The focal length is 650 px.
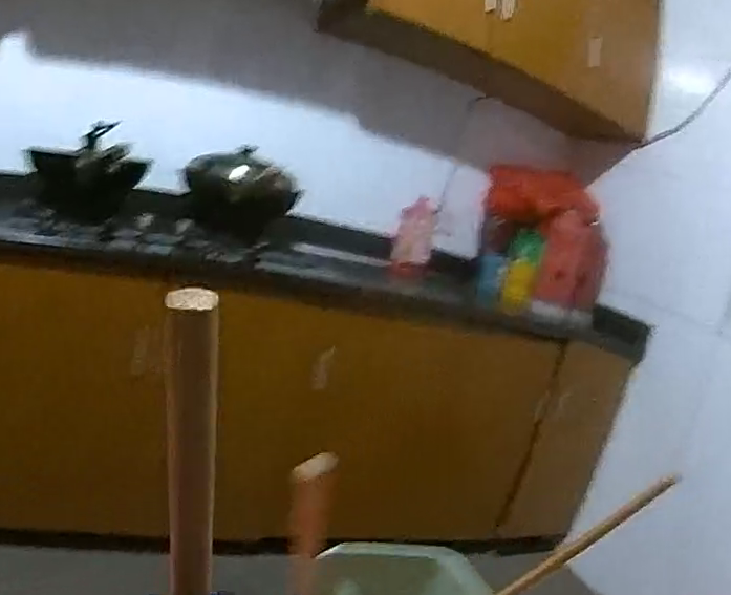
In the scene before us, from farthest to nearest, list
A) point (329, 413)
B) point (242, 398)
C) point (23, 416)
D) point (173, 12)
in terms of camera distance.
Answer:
point (173, 12) > point (329, 413) > point (242, 398) > point (23, 416)

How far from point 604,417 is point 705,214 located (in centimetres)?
75.7

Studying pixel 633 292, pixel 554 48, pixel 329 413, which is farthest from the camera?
pixel 633 292

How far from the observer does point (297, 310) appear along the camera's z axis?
1484mm

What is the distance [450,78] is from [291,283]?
112.8 cm

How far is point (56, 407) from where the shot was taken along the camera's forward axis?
1.27 m

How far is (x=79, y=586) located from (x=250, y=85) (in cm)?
147.8

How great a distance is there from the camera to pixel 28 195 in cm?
163.8

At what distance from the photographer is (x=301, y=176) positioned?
2.01m

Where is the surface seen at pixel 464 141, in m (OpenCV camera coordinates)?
(0.365, -0.557, 2.248)

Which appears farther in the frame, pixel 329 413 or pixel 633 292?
pixel 633 292

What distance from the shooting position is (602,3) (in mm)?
1958

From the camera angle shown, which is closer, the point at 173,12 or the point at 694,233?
the point at 173,12

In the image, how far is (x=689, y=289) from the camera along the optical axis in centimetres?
193.8

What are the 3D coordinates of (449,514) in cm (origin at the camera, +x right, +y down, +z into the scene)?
(26.8, 62.8, 185.7)

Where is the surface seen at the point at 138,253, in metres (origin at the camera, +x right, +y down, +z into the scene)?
(-0.463, -0.101, 1.293)

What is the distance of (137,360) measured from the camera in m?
1.34

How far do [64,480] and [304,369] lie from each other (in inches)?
24.53

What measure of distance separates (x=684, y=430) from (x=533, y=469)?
52.2cm

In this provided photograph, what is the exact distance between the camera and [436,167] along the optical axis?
2221mm

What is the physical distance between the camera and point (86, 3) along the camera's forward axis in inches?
63.73

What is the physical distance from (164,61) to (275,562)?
1455 millimetres

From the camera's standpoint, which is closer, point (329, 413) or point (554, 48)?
point (329, 413)
